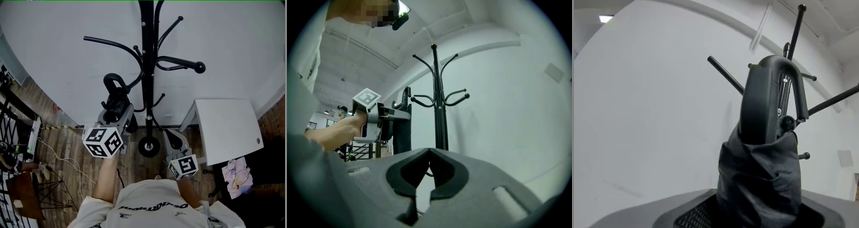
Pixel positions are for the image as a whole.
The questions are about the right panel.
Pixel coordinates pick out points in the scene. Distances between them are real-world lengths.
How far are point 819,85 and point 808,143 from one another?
24.47 inches

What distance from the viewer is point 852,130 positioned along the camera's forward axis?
2.082 ft

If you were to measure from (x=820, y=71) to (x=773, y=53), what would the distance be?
0.64 m

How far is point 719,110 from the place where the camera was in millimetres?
547

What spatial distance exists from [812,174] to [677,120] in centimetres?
97.3

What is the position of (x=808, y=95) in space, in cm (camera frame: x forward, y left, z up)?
(75.9, -76.9, 19.2)

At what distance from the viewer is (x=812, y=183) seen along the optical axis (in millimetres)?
536

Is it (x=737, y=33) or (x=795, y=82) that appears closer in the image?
(x=795, y=82)

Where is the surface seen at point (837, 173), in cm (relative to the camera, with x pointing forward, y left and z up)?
(61.8, -124.2, -60.3)

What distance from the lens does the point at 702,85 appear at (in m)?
0.57

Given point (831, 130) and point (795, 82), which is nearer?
point (795, 82)

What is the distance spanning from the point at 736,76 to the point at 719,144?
386 millimetres

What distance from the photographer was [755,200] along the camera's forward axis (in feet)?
0.19

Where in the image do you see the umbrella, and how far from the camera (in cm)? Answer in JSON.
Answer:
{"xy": [759, 194], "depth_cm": 5.9}

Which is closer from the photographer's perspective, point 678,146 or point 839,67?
point 678,146

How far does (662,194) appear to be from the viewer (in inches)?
15.73

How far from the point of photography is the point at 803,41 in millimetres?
911

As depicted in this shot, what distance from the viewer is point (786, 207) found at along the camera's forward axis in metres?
0.05
